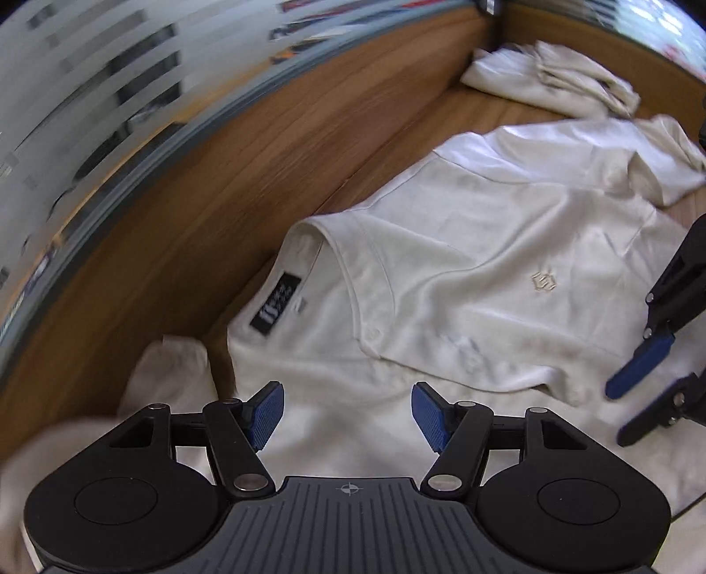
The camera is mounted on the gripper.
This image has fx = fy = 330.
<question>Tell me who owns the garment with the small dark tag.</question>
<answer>The photo can't show who owns it.</answer>
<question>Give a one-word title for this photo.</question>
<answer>Laundry</answer>
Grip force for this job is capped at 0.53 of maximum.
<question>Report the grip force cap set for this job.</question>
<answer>0.53 of maximum</answer>
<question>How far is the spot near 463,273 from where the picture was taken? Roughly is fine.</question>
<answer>24cm</answer>
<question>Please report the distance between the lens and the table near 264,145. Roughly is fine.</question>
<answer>24cm</answer>
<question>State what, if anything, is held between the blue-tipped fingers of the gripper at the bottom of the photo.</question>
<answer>Nothing</answer>
